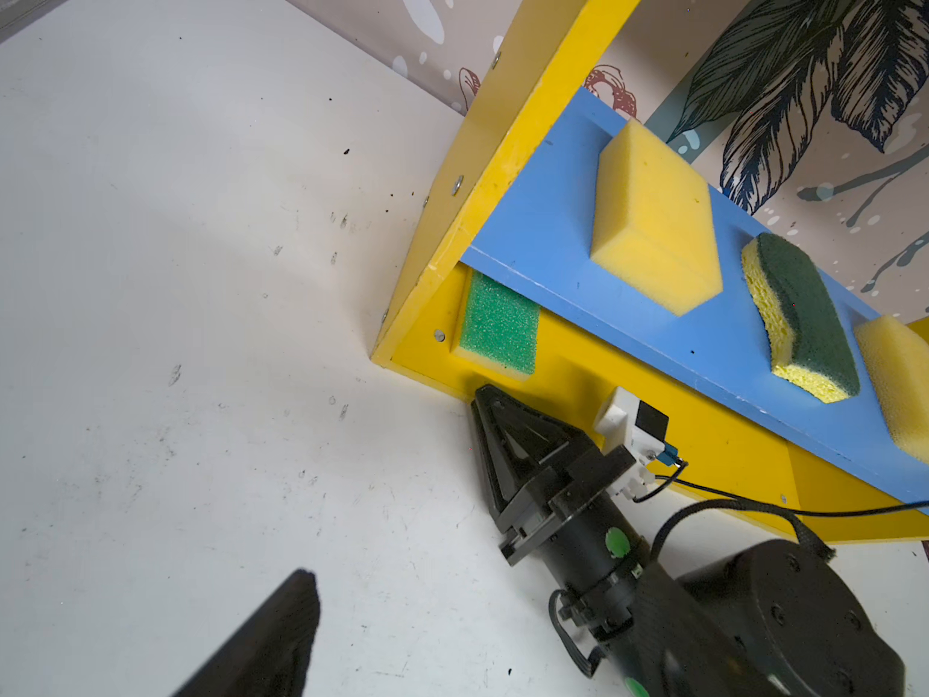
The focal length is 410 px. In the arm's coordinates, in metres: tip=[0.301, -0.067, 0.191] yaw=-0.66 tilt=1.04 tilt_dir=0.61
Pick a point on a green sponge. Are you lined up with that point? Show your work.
Green sponge: pixel (812, 360)
Spot straight below the gripper: (326, 590)
Offset right in the image ≈ 0.255 m
Offset up in the image ≈ 0.120 m
Image right, in the arm's axes = (cos(yaw), sin(yaw)) = (cos(-0.66), sin(-0.66)) = (0.790, -0.613)
Image up, in the arm's axes = (-sin(yaw), cos(yaw)) = (0.613, 0.790)
Move = offset right * image right + offset up * image up = 0.255 * (0.790, -0.613) + 0.120 * (0.613, 0.790) = (0.275, -0.062) m
New position = tip + move = (0.301, -0.067) + (0.275, -0.062) = (0.576, -0.129) m
Distance to move = sqrt(0.275^2 + (-0.062)^2) = 0.282 m
Lined up (within 0.02 m)? 0.282 >= 0.02, so no
